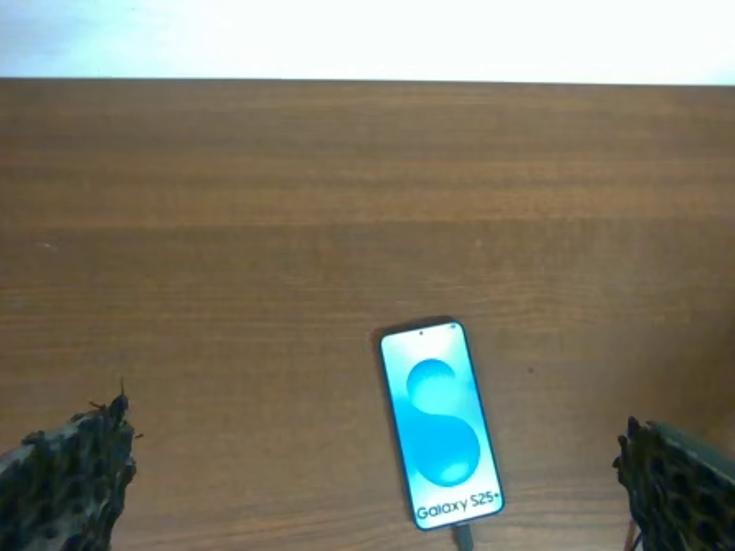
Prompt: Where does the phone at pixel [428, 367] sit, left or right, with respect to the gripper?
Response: right

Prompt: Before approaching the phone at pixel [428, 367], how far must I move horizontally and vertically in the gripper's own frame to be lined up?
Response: 3.5 cm to the right; 21.4 cm down.

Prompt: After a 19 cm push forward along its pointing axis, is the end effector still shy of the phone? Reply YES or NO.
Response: YES.

